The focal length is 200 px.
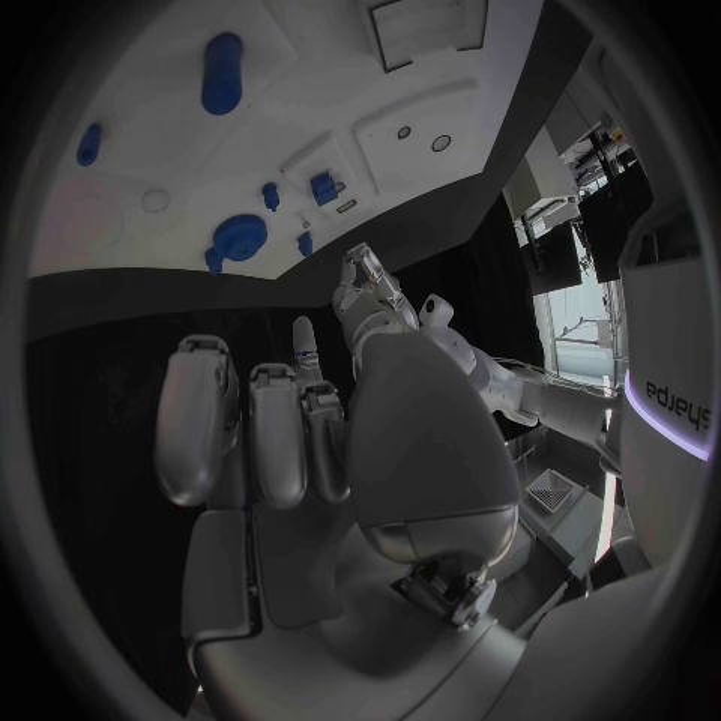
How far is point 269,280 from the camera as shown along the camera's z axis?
356 millimetres

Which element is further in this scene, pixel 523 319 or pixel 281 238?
pixel 523 319

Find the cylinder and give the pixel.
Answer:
[223,72]

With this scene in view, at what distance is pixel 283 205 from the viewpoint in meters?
0.183

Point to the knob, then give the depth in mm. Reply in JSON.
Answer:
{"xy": [239, 235], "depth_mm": 173}

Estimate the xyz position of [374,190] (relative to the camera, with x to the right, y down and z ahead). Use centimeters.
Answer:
(2.3, -16.5, 21.2)

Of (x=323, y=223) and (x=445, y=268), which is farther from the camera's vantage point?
(x=445, y=268)

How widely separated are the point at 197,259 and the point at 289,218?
119 millimetres

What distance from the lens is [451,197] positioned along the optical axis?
279 millimetres

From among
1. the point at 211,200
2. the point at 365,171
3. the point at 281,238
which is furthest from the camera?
the point at 281,238

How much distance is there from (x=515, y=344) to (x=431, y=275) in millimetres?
703

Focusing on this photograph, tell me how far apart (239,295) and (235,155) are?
0.287 meters

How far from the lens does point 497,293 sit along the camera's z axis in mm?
1137

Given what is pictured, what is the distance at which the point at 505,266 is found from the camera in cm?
109.8

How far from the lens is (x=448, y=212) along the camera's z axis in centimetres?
33.6

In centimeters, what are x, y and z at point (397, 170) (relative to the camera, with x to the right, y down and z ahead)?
(4.6, -16.7, 18.2)

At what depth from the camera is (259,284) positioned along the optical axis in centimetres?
35.3

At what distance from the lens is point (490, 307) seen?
1.165m

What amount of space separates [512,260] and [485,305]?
342mm
